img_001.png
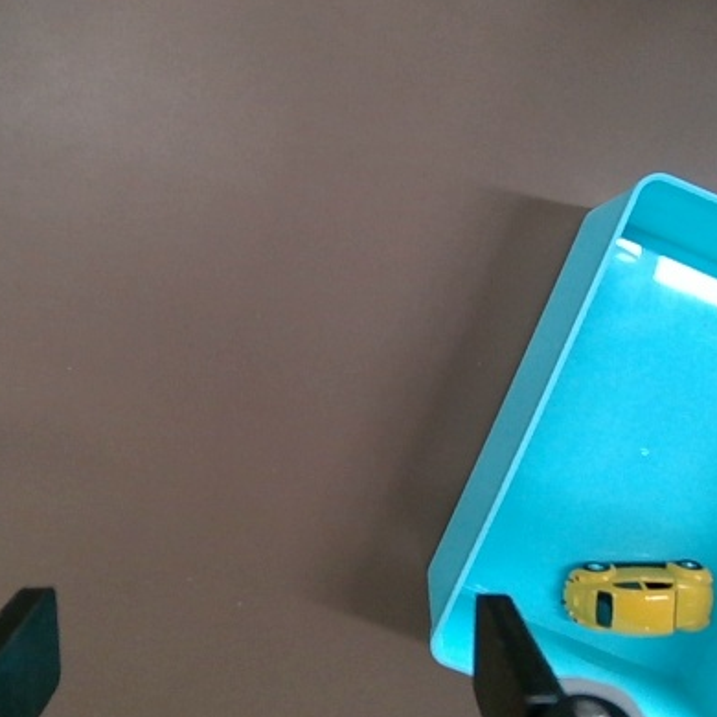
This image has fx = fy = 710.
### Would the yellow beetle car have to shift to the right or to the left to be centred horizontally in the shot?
Left

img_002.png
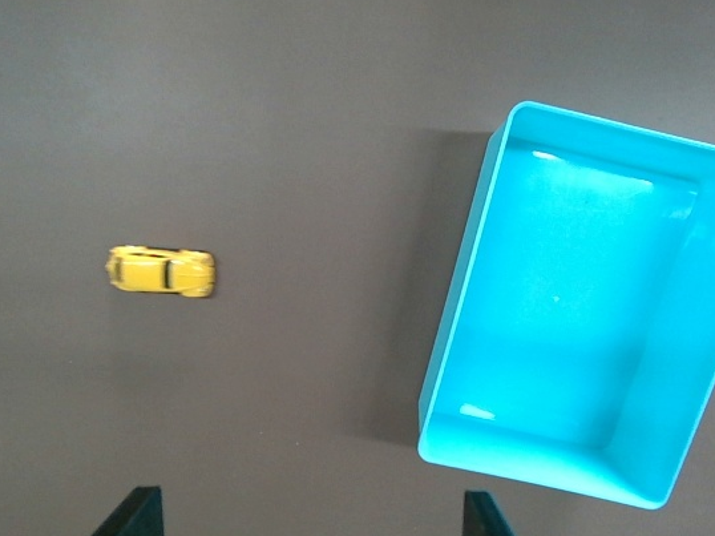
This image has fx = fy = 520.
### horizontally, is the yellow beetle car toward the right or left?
Left

